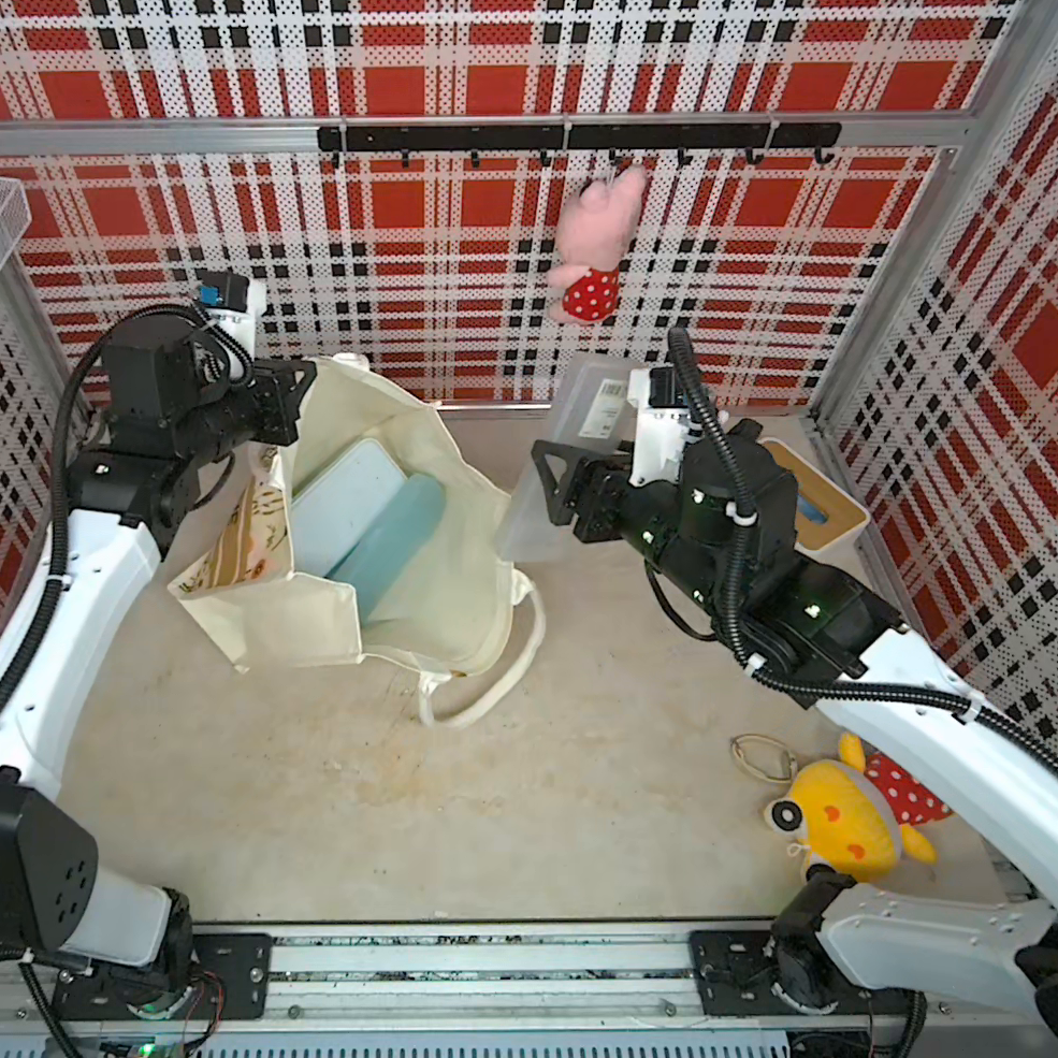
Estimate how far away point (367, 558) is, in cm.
90.3
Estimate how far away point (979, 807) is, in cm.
40.6
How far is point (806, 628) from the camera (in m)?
0.488
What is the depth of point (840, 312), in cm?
113.8
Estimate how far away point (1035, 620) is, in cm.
85.6
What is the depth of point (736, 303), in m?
1.140
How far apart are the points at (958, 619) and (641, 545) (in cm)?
64.5
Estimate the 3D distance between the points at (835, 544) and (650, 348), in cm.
39.7
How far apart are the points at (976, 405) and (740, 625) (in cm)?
66.7
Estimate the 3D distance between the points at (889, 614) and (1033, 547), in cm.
52.3
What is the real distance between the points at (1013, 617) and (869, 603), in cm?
55.3
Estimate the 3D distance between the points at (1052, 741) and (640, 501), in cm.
61.4
